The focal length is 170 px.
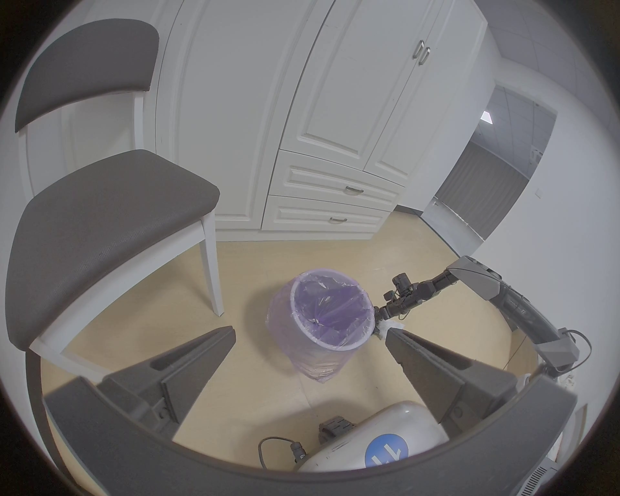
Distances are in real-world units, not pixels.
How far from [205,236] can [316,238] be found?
72.1 centimetres

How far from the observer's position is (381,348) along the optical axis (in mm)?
596

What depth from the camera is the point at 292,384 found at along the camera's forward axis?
0.417m

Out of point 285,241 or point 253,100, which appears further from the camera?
point 285,241

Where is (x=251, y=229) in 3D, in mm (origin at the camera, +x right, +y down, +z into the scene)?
(-268, -87, 739)

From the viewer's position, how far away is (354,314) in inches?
16.66

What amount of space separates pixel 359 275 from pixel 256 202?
2.048ft

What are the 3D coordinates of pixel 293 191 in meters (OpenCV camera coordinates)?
(-0.066, -0.236, 0.665)

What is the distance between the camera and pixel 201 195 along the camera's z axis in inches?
8.56

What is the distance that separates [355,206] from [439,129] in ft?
2.166

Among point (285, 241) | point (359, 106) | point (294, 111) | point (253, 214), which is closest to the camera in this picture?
point (294, 111)

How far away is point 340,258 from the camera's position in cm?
92.4

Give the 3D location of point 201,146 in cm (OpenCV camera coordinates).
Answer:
(-33.5, -31.5, 41.1)

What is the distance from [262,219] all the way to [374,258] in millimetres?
729

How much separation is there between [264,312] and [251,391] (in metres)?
0.266

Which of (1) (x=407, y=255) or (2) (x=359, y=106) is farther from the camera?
(1) (x=407, y=255)

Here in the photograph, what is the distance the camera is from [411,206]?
2.041 meters

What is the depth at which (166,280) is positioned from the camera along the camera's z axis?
1.637ft

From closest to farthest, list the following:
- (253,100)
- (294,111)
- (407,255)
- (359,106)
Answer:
(253,100) → (294,111) → (359,106) → (407,255)

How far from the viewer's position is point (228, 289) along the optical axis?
22.72 inches

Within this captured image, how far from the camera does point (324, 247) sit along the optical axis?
0.954m

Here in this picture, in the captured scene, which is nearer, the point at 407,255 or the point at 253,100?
the point at 253,100

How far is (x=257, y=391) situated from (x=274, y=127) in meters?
0.796
